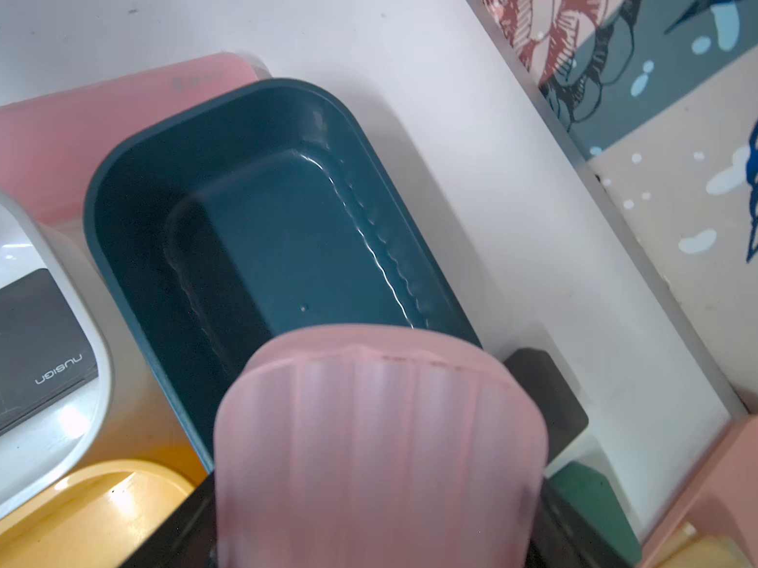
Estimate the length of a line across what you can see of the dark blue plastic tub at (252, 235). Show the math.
Real size ≈ 16.6 cm
Edges: (132, 331), (396, 191)
Size in pixels = sqrt((396 - 132)^2 + (331 - 191)^2) = 299 px
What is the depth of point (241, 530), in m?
0.068
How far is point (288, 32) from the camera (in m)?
0.278
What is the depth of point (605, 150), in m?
0.335
